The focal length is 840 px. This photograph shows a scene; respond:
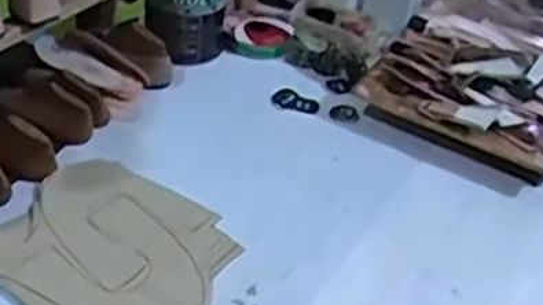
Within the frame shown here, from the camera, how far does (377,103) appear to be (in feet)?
3.46

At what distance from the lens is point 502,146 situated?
1.00 meters

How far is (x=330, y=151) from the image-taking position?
3.440 feet

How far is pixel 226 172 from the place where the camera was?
0.97 meters

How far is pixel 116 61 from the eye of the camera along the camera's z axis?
1.07 metres

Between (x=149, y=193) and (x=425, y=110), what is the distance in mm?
357

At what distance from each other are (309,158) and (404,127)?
0.12 metres

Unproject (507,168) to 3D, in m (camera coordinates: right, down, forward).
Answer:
(0.282, 0.019, 1.016)

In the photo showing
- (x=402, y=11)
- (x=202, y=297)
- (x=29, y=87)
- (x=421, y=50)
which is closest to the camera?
(x=202, y=297)

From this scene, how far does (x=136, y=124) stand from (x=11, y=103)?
153mm

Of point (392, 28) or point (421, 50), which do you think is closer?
point (421, 50)

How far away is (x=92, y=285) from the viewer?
80.7 cm

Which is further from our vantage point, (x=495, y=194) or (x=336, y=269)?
(x=495, y=194)

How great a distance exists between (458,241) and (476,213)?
65mm

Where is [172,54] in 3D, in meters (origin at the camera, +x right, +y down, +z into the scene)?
(-0.133, -0.131, 1.120)

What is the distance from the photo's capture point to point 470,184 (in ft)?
3.34

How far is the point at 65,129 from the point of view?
38.13 inches

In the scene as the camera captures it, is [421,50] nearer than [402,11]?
Yes

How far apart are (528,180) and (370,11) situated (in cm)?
38.3

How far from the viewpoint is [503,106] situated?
104.9 cm

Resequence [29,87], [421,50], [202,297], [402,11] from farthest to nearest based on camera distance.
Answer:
[402,11] > [421,50] > [29,87] > [202,297]

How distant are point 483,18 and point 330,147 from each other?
29.9 centimetres

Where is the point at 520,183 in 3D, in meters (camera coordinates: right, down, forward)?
(0.299, 0.038, 1.024)
